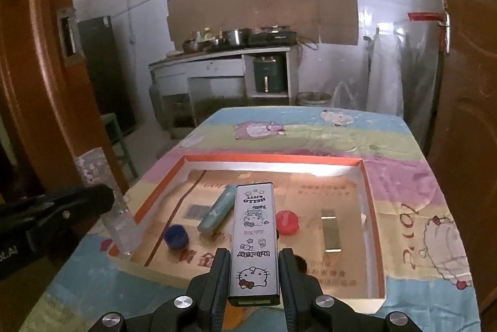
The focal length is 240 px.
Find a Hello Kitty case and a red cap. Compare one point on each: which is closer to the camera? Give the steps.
Hello Kitty case: pixel (255, 245), depth ≈ 12.5 cm
Red cap: pixel (287, 225), depth ≈ 27.6 cm
Depths: 12.5 < 27.6
Closer to the camera: Hello Kitty case
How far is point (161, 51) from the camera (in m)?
2.136
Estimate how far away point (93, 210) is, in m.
0.125
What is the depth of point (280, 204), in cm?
32.2
